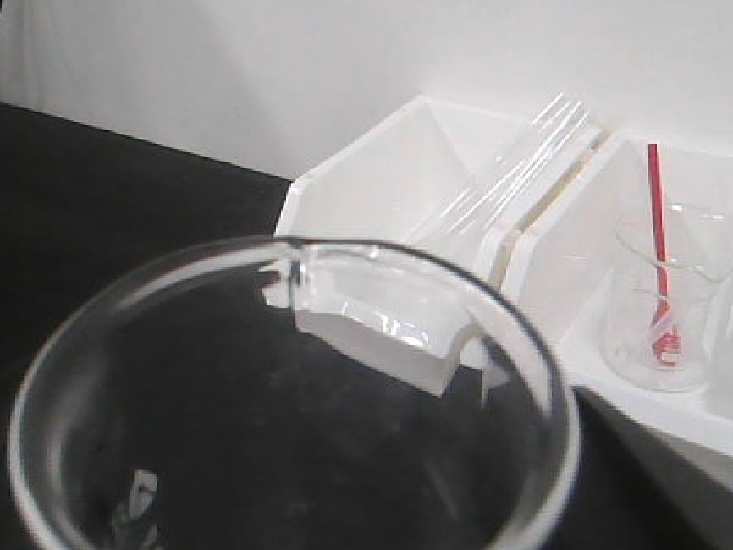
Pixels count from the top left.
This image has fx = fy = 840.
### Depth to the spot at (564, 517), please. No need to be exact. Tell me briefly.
9 cm or so.

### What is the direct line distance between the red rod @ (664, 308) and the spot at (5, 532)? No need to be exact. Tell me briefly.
roughly 54 cm

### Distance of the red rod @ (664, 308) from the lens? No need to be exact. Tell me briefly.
Approximately 58 cm.

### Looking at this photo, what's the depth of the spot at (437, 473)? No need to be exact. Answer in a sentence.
I'd estimate 12 cm.

